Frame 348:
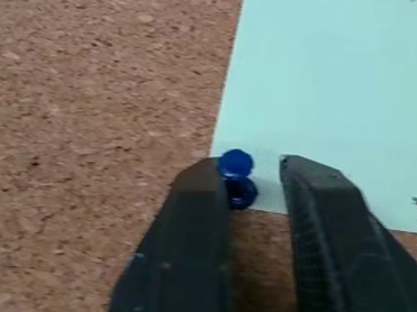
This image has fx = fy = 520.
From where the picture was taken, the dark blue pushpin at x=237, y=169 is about 3.7 in away.
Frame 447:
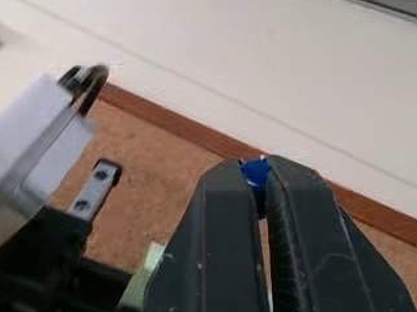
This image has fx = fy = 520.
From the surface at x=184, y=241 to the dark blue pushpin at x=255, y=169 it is 1.1 in.
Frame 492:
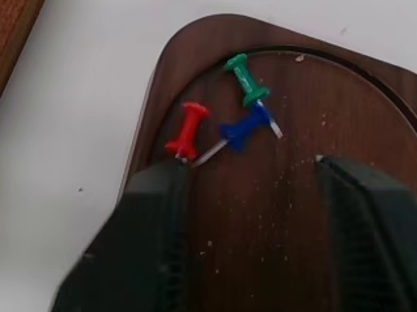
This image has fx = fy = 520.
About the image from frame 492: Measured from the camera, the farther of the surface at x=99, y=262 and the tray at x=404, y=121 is the tray at x=404, y=121.
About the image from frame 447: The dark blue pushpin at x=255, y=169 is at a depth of 3.7 in.
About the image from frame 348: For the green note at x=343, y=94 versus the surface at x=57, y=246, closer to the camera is the surface at x=57, y=246.
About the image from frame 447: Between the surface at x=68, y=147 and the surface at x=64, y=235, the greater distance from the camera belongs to the surface at x=64, y=235.
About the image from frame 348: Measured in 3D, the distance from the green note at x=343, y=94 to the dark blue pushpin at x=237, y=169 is 1.6 in.
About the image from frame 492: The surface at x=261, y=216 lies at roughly 5.0 in from the camera.
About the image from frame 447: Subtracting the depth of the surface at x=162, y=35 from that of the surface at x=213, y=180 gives -15.1 in.
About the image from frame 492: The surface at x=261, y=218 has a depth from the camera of 5.0 in.
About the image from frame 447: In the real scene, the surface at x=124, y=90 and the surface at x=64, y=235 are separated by 8.0 in, point to point.
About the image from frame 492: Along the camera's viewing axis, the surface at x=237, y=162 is 5.1 in out.
